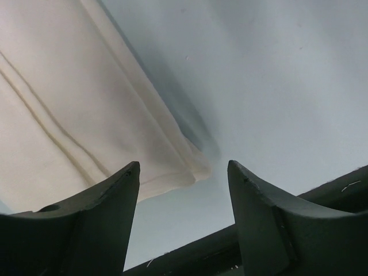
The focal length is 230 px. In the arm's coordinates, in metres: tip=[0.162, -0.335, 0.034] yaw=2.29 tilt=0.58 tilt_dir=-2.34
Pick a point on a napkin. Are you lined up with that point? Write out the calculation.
Napkin: pixel (64, 97)
Where the gripper would land: (185, 152)
Offset right in the picture: about -0.090 m
Offset up in the picture: about 0.042 m
Picture right, in the arm's axes = (cos(yaw), sin(yaw)) = (cos(2.29), sin(2.29)) = (-0.659, 0.752)
Picture up, in the arm's axes = (-sin(yaw), cos(yaw)) = (-0.752, -0.659)
Move = offset right * picture right + offset up * picture up = -0.090 * (-0.659, 0.752) + 0.042 * (-0.752, -0.659) = (0.028, -0.095) m
Target = tip + move = (0.162, -0.335) + (0.028, -0.095) = (0.190, -0.430) m
Distance to move = sqrt(0.028^2 + (-0.095)^2) = 0.099 m
Lined up (within 0.02 m)? 0.099 >= 0.02, so no
